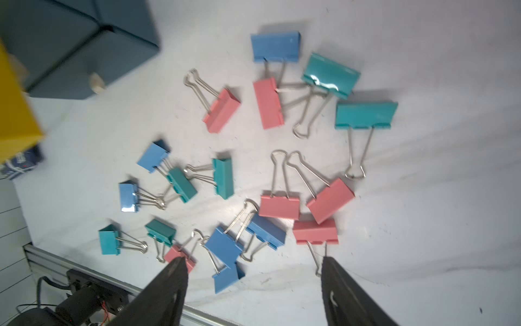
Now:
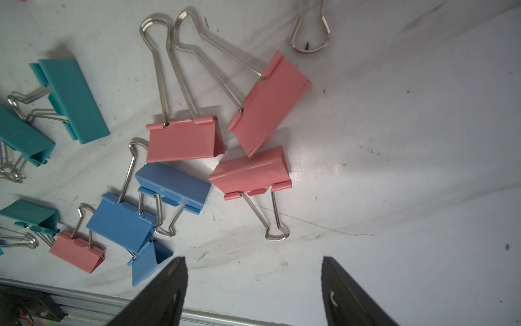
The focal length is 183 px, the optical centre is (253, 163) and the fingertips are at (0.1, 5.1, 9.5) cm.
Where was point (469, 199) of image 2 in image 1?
[449, 272]
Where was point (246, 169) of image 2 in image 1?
[314, 229]
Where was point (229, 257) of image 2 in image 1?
[285, 285]
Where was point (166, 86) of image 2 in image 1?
[275, 178]
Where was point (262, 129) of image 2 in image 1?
[327, 211]
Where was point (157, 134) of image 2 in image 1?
[266, 201]
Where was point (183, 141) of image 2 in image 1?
[280, 208]
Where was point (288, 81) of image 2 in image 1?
[342, 190]
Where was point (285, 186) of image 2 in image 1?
[334, 242]
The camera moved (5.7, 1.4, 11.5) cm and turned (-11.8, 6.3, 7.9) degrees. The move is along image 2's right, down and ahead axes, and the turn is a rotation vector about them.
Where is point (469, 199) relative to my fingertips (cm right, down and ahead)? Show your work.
In image 1: (449, 272)
Lens distortion: small
Without the rotation = (449, 272) rotated by (11.8, -6.3, -7.9) degrees = (406, 197)
Disparity in x = 406 − 469 = -63 px
Pixels from centre = 406 − 253 = 153 px
Depth = (focal length × move right − pixels from centre × move ahead) / disparity = (183 × 5.7 − 153 × 11.5) / (-63) = (1043.1 − 1759.5) / (-63) = -716.4 / (-63) = 11.4 cm
Right of the camera = (x − centre x) × depth / focal length = (469 − 253) × 11.4 / 183 = 13.5 cm
Down from the camera = (y − centre y) × depth / focal length = (199 − 163) × 11.4 / 183 = 2.2 cm
Offset = (right, down, depth) − fingertips = (13.5, 2.2, 11.4) − (0.1, 5.1, 9.5) = (13.4, -2.9, 1.9) cm
Would closing now pinch that exact spot? no
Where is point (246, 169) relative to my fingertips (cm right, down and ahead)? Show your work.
In image 1: (314, 229)
Lens distortion: small
Without the rotation = (314, 229) rotated by (11.8, -6.3, -7.9) degrees = (295, 181)
Disparity in x = 295 − 246 = 49 px
Pixels from centre = 295 − 253 = 42 px
Depth = (focal length × move right − pixels from centre × move ahead) / disparity = (183 × 5.7 − 42 × 11.5) / 49 = (1043.1 − 483) / 49 = 560.1 / 49 = 11.4 cm
Right of the camera = (x − centre x) × depth / focal length = (246 − 253) × 11.4 / 183 = -0.4 cm
Down from the camera = (y − centre y) × depth / focal length = (169 − 163) × 11.4 / 183 = 0.4 cm
Offset = (right, down, depth) − fingertips = (-0.4, 0.4, 11.4) − (0.1, 5.1, 9.5) = (-0.5, -4.7, 1.9) cm
Would closing now pinch that exact spot? no
